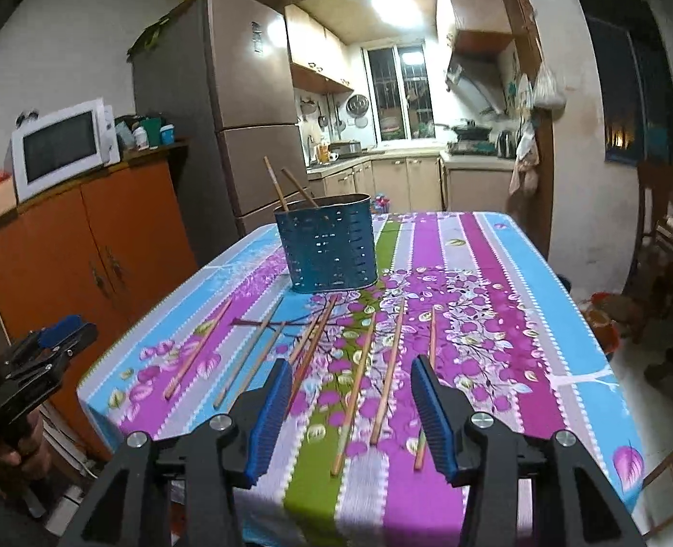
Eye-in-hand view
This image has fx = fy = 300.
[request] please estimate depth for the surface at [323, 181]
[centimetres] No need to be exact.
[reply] Around 194 centimetres.
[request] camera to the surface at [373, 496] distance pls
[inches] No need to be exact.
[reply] Approximately 7 inches.
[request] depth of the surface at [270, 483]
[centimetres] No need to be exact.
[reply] Estimated at 20 centimetres.
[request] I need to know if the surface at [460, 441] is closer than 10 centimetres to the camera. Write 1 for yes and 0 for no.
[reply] 1
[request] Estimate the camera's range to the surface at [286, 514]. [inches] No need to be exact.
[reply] About 7 inches from the camera.
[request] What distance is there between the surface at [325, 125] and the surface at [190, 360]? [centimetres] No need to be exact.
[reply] They're about 348 centimetres apart.
